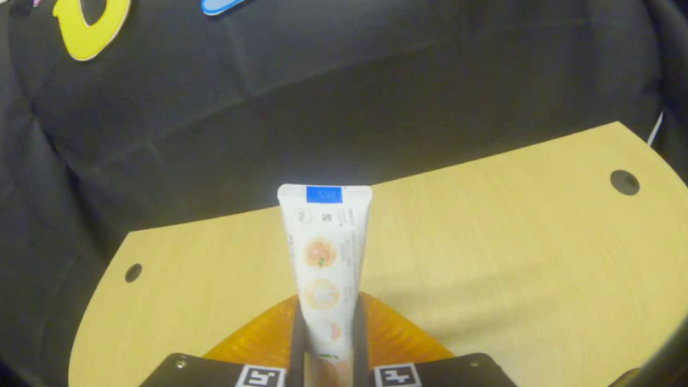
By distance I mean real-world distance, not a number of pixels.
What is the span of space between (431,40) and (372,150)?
0.217m

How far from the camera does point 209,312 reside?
0.275 m

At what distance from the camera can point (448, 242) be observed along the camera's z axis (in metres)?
0.293

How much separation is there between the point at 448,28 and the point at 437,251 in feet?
1.084

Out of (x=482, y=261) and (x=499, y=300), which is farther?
(x=482, y=261)

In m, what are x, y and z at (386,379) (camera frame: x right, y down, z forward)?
(0.014, 0.061, 0.064)

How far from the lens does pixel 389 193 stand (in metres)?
0.402

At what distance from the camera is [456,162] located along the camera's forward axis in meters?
0.446

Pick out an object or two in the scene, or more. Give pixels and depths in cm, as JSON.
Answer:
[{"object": "desktop", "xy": [532, 247], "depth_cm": 24.8}, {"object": "toothpaste", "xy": [325, 272], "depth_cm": 11.4}]

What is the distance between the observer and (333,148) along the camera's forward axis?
45.0 cm

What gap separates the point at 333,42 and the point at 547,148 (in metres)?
0.386

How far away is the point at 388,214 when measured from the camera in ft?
1.193

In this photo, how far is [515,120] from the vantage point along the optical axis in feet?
1.291

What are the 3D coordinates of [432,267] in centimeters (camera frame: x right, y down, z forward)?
(9.3, 8.6, 27.1)

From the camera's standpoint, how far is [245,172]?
501mm

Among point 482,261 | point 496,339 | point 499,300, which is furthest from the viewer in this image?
point 482,261

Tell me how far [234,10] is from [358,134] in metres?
0.300

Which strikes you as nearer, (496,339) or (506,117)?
(496,339)
